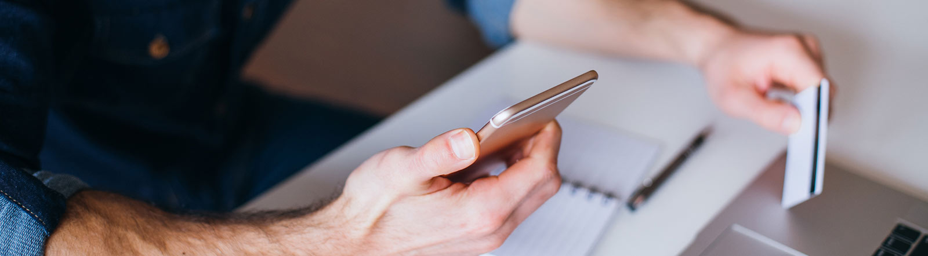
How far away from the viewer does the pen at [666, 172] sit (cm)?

Roughly 55.1 cm.

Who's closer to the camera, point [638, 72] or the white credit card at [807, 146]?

It's the white credit card at [807, 146].

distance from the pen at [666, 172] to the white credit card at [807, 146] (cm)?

Roughly 10.8 cm.

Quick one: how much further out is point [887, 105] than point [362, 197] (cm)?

About 18.0 cm further away.

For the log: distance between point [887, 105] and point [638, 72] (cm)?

That's roughly 21.4 cm.

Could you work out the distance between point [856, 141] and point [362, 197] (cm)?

Around 41.7 cm, point to point.

